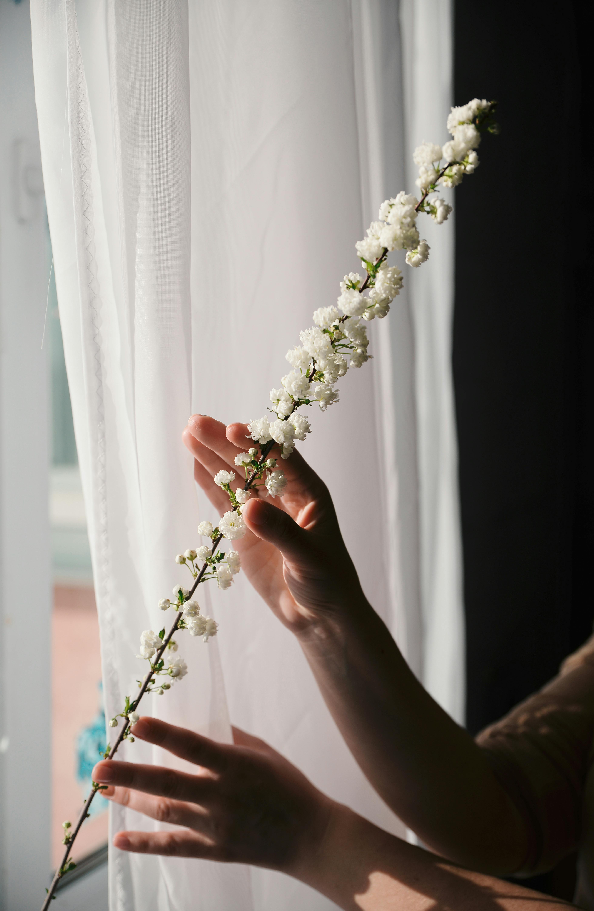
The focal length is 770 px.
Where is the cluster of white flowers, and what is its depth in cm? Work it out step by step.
Location: (306, 388)
Edges: (44, 907), (476, 98)
Size in the image = sqrt((476 - 44)^2 + (907 - 98)^2) = 917 px
True size: about 66.0 cm
Distance = focal length * true size / size in the image = 770 * 66.0 / 917 = 55.4 cm
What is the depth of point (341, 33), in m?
0.830
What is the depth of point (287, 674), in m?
0.830
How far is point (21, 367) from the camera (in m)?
0.826
